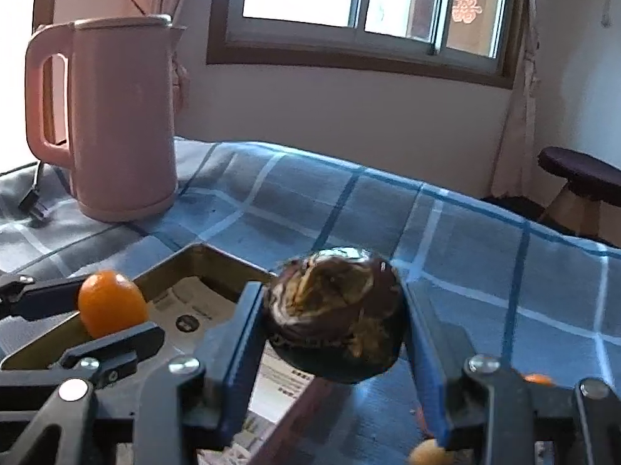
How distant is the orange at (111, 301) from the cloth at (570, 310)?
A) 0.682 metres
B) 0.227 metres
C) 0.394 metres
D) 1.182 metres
C) 0.394 metres

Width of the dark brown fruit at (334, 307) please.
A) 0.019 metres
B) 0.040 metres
B) 0.040 metres

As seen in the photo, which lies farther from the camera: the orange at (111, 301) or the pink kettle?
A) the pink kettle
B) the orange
A) the pink kettle

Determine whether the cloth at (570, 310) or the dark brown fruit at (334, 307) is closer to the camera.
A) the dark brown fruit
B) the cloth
A) the dark brown fruit

